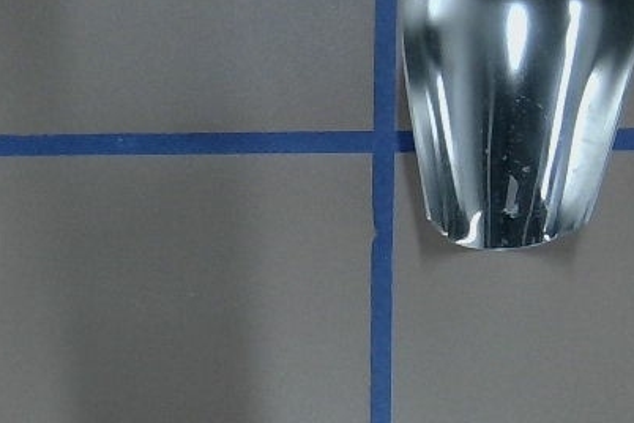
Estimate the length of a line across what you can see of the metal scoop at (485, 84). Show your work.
Physical span ~ 9.2 cm
Edge pixels: (404, 84), (630, 84)
Span in pixels = 630 - 404 = 226 px
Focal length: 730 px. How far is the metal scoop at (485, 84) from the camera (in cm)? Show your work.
Depth = focal length * physical span / span in pixels = 730 * 9.2 / 226 = 29.7 cm
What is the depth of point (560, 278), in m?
0.334
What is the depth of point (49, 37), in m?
0.343
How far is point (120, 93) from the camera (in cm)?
34.3
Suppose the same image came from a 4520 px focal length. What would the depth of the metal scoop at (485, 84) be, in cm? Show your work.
Depth = focal length * physical span / span in pixels = 4520 * 9.2 / 226 = 184.0 cm
